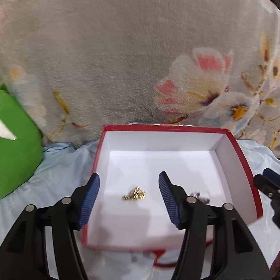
how far away is the grey floral blanket at (x=128, y=65) from the camera in this shot
I need it in centimetres. Roughly is fine. Digits only.
=> 23
how far away is the surface at (x=57, y=87) from the camera in this shot
I need it in centimetres. Roughly is fine. Digits only.
=> 24
how far away is the surface at (x=99, y=78) from the camera in this shot
I need it in centimetres. Roughly is fine. Digits only.
=> 24
